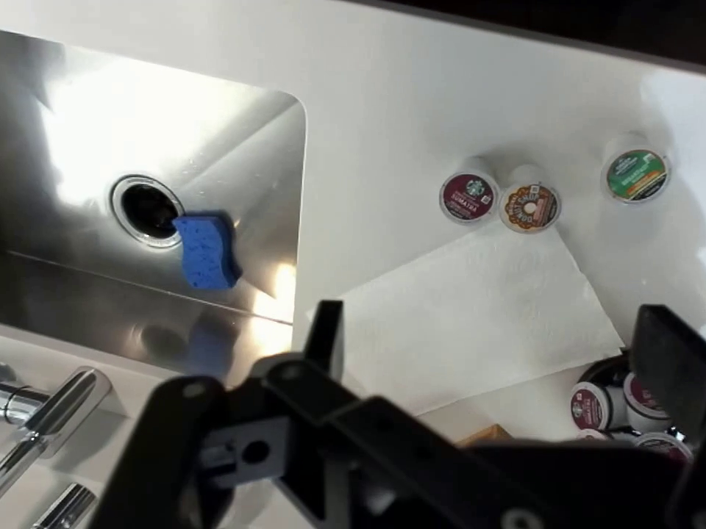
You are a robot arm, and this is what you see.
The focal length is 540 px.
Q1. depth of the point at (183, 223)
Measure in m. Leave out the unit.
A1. 0.77

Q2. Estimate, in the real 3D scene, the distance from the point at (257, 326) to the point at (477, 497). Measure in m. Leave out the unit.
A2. 0.82

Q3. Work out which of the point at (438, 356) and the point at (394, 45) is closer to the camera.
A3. point at (394, 45)

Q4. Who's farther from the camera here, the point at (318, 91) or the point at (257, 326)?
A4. point at (257, 326)

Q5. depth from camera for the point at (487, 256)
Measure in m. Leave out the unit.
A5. 0.50

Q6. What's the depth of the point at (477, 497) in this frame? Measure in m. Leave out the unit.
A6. 0.07

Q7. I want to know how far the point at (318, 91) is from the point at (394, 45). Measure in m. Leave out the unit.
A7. 0.08

